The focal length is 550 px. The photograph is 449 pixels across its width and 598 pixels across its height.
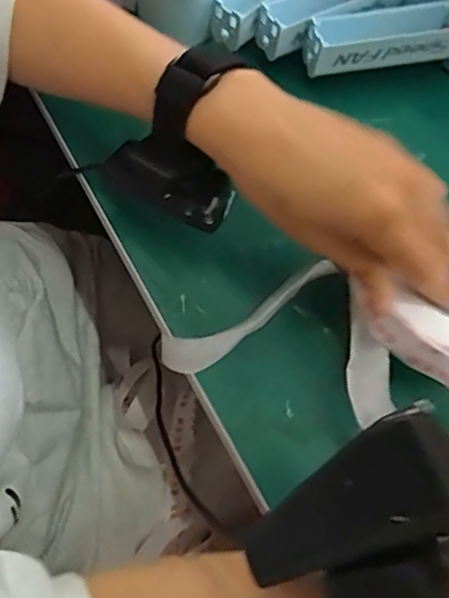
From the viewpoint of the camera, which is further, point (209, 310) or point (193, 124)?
point (209, 310)

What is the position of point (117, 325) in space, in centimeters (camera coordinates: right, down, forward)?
(-9.9, 2.3, 48.9)

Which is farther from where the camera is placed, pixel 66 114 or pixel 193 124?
pixel 66 114

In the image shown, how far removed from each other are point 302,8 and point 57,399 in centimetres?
31.9

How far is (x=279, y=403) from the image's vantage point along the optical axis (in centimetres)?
29.8

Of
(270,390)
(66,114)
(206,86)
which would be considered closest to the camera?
(206,86)

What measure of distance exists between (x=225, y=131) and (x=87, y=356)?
0.26 meters

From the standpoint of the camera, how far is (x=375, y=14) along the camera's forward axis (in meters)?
0.36

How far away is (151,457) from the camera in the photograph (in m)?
0.44

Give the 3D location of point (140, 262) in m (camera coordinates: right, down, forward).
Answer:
(-0.051, -0.023, 0.317)

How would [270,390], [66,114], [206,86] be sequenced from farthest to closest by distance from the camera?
[66,114] > [270,390] > [206,86]

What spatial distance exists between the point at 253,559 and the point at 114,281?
0.36 metres

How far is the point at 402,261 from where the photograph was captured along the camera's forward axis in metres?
0.26

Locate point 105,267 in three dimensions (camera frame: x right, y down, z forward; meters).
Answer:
(-0.115, -0.031, 0.510)

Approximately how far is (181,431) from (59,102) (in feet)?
0.88

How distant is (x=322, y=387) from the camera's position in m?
0.30

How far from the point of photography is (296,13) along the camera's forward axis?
34.8 centimetres

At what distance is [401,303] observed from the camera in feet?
0.90

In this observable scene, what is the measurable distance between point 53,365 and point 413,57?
326mm

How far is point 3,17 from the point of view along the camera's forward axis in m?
0.28

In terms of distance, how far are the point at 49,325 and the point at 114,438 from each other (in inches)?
4.34

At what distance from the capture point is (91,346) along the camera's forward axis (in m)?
0.46

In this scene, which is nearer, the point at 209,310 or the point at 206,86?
the point at 206,86
